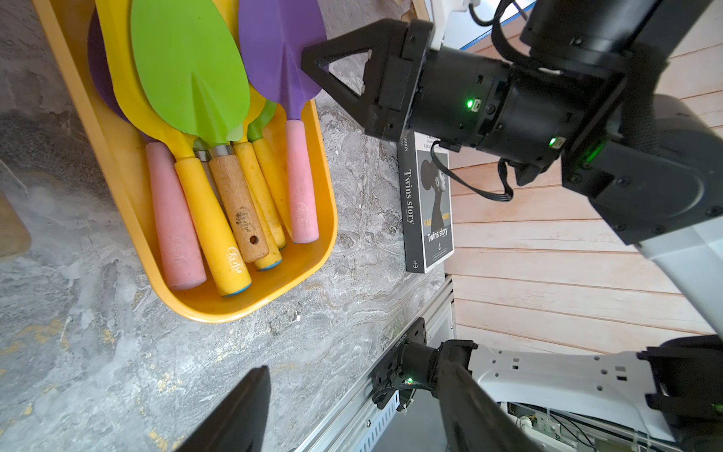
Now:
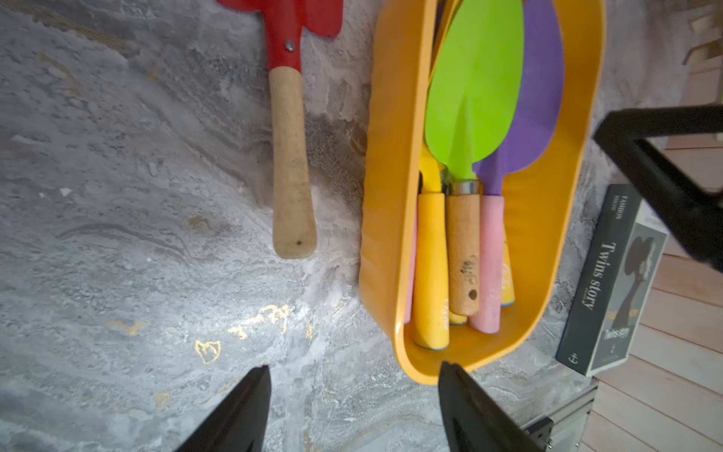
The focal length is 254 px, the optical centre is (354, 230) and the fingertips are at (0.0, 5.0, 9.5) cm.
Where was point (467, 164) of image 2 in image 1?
[215, 130]
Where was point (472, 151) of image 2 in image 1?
[223, 118]
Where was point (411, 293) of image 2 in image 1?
[200, 255]
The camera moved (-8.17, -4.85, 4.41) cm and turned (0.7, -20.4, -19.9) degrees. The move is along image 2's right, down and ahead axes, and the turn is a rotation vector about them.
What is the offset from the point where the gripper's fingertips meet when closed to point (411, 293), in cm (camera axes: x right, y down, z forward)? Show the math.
Same point in image 1: (200, 255)
Lens distortion: small
Corrected for the turn = (200, 255) rotated by (-0.7, 20.4, 19.9) degrees = (304, 222)
Disparity in x = 304 - 411 = -107 px
Pixels from centre = 304 - 354 = -50 px
Depth = (focal length * move right - pixels from centre * move ahead) / disparity = (254 * (-8.17) - (-50) * 4.41) / (-107) = (-2075.18 - (-220.5)) / (-107) = -1854.68 / (-107) = 17.3 cm
Right of the camera: about 3.9 cm
Down from the camera: about 4.0 cm
From the fingertips = (right, down, depth) - fingertips = (3.9, 4.0, 17.3) - (0.0, 5.0, 9.5) = (3.9, -1.0, 7.8) cm
Is that point where the fingertips would close? no
